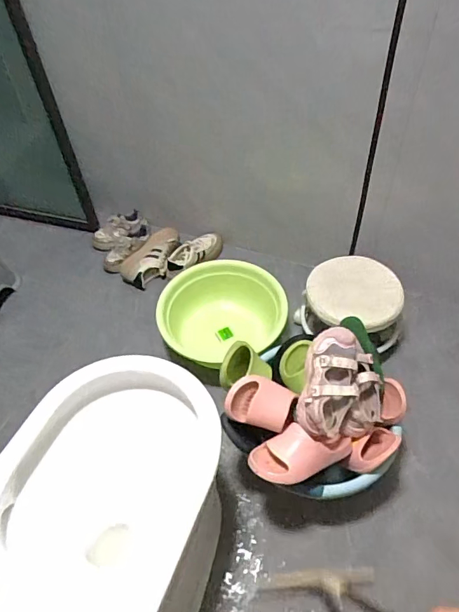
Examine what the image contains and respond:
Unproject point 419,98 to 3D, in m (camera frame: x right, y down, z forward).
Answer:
(0.412, -0.452, 0.980)

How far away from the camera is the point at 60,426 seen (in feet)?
2.727

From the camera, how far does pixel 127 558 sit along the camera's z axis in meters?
0.780

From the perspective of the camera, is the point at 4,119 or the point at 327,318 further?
the point at 4,119

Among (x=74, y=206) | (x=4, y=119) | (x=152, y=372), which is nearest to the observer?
(x=152, y=372)

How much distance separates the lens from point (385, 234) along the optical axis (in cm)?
134.6

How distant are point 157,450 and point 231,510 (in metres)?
0.262

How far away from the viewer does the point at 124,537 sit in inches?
33.00

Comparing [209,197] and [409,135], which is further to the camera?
[209,197]

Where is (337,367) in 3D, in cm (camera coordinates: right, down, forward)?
(21.7, 12.3, 89.4)

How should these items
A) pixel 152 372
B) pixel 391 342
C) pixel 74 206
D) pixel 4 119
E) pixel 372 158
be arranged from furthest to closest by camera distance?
pixel 74 206
pixel 4 119
pixel 391 342
pixel 372 158
pixel 152 372

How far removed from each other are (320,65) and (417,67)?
0.653ft

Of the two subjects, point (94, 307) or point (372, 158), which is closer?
point (372, 158)

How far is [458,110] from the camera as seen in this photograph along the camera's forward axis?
3.406 feet

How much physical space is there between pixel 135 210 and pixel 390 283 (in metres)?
1.011

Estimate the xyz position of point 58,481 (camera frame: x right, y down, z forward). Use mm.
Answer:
(-367, 375, 942)

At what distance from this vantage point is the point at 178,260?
4.933 feet

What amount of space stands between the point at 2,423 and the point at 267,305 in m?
0.855

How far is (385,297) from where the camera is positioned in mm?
1156

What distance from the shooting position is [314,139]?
1246mm

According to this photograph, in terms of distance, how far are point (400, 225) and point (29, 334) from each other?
120.9 centimetres

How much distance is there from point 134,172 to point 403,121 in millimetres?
892

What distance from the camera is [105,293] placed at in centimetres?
152.2
